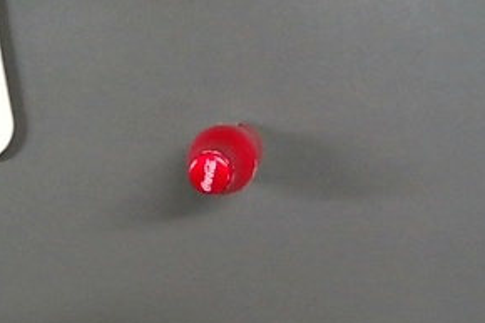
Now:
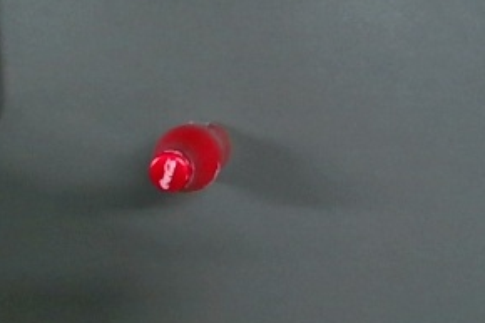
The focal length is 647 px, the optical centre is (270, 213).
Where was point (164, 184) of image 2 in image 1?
[206, 187]
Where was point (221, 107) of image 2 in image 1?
[248, 106]
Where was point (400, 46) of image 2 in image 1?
[426, 21]
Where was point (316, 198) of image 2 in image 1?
[356, 188]
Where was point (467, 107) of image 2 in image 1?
out of view
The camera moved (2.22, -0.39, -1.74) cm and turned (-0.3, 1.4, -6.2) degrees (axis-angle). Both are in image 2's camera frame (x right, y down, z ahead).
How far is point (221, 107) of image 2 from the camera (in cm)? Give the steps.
In image 1: (248, 106)
Lens distortion: small
Without the rotation = (248, 106) rotated by (0.3, -1.4, 6.2) degrees = (244, 100)
Shift in x = 244 − 221 = 23 px
Pixels from centre = 244 − 270 = -26 px
Depth = (focal length × move right − pixels from centre × move ahead) ÷ shift = (647 × 2.22 − (-26) × (-1.74)) ÷ 23 = (1436.34 − 45.24) ÷ 23 = 1391.1 ÷ 23 = 60.5 cm
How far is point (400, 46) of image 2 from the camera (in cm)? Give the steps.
In image 1: (426, 21)
Lens distortion: small
Without the rotation = (426, 21) rotated by (0.3, -1.4, 6.2) degrees = (429, 36)
Shift in x = 429 − 400 = 29 px
Pixels from centre = 429 − 270 = 159 px
Depth = (focal length × move right − pixels from centre × move ahead) ÷ shift = (647 × 2.22 − 159 × (-1.74)) ÷ 29 = (1436.34 − (-276.66)) ÷ 29 = 1713 ÷ 29 = 59.1 cm
